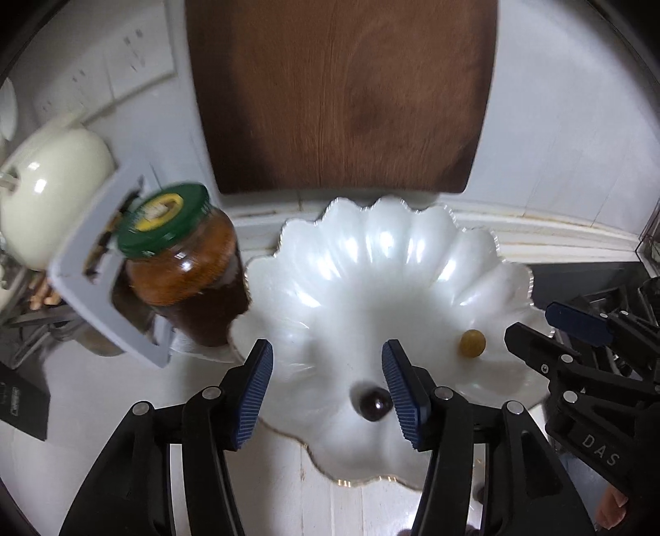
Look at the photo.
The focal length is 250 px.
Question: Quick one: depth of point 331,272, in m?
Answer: Its depth is about 0.267 m.

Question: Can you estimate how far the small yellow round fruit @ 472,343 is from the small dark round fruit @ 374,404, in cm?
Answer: Around 11.0 cm, point to point.

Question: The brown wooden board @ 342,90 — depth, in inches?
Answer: About 6.6 in.

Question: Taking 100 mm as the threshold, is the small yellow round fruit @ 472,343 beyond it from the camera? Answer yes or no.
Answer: Yes.

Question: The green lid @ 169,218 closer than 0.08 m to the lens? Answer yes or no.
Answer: No.

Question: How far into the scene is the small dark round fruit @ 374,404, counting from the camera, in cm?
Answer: The small dark round fruit @ 374,404 sits about 17.7 cm away.

